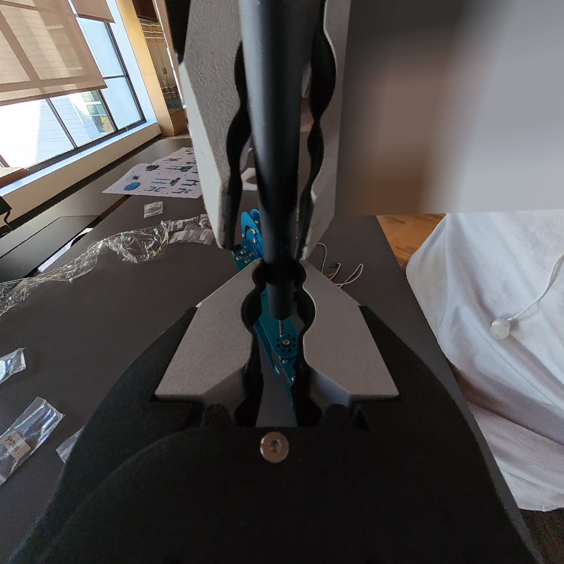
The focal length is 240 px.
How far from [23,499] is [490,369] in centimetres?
41.1

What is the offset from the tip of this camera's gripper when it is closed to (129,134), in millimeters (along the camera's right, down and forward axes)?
(-3024, -2911, 4556)

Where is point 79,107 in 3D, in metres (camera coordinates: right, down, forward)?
(-3.378, -2.903, 3.947)

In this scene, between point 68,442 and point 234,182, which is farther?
point 68,442

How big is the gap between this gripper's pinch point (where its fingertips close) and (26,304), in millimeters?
409

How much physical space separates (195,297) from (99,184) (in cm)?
61.3

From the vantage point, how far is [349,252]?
387mm

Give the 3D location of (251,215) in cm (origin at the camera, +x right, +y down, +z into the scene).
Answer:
(-3.4, -7.6, 26.9)

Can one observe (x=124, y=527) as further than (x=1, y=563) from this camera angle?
No

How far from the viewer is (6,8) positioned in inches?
113.07

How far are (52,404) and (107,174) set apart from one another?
75.6cm

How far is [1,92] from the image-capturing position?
9.399 ft

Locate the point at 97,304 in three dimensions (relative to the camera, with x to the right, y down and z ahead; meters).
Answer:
(-0.258, 0.031, 0.330)

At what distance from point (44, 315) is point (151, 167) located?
552 millimetres

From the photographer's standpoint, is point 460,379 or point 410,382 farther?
point 460,379

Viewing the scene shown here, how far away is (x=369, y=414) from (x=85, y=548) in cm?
5.9

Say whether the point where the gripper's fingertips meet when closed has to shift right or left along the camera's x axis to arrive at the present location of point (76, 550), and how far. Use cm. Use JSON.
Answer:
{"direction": "left", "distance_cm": 3.3}

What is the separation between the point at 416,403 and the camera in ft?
0.20

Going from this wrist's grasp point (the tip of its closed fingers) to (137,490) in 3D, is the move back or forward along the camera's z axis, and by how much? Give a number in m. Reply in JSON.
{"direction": "back", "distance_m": 0.108}

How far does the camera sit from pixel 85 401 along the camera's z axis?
9.21 inches

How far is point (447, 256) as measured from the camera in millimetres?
263

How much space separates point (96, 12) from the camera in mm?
4047

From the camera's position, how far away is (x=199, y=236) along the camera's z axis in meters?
0.44

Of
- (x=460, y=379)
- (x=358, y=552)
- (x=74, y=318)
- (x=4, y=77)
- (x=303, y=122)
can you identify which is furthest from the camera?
(x=4, y=77)

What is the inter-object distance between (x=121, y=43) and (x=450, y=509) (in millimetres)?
7425

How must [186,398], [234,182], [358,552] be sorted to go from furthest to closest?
[234,182]
[186,398]
[358,552]

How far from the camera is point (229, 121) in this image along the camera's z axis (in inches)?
3.28
